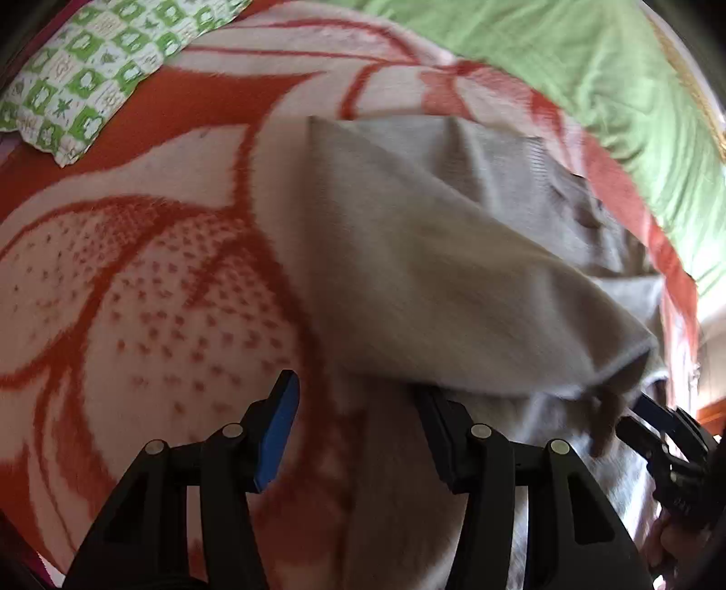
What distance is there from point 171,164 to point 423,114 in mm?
228

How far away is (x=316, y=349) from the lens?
0.15 meters

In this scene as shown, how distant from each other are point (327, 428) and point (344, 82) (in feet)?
0.97

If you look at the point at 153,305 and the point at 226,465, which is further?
the point at 153,305

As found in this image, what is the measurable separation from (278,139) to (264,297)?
5.18 inches

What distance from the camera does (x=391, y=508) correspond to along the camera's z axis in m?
0.12

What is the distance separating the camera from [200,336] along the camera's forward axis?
134mm

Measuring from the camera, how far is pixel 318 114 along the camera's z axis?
0.658ft

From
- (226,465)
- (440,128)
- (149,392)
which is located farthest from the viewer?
(440,128)

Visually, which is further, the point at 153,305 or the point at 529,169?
the point at 529,169

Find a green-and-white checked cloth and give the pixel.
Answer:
[81,81]

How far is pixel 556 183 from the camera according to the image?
9.24 inches

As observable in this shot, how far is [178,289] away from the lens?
139 mm

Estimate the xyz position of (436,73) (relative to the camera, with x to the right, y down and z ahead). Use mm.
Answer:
(103, -299, 261)

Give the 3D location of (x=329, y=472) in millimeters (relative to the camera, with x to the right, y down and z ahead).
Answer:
(-15, 88, 126)

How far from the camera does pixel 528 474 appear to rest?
6.1 centimetres

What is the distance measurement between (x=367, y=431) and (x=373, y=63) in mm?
356

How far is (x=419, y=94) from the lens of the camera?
228 mm

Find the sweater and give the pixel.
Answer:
(431, 272)
